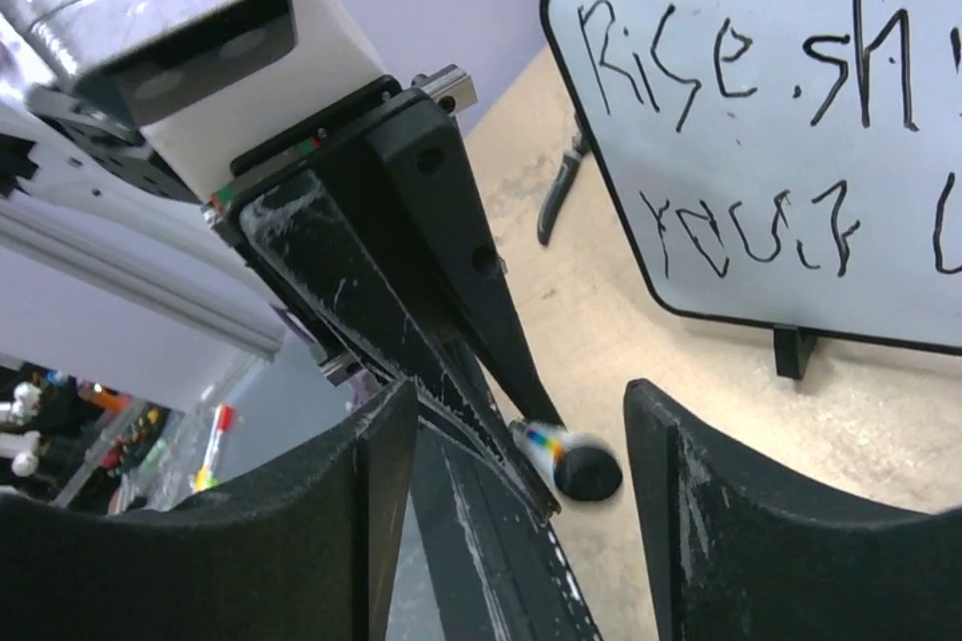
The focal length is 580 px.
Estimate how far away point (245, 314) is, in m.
0.846
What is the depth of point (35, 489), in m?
1.501
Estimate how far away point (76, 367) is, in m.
0.933
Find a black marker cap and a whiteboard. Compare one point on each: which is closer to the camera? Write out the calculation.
Black marker cap: pixel (585, 474), depth ≈ 16.8 cm
Whiteboard: pixel (837, 139), depth ≈ 23.1 cm
Comparison: 16.8 < 23.1
Answer: black marker cap
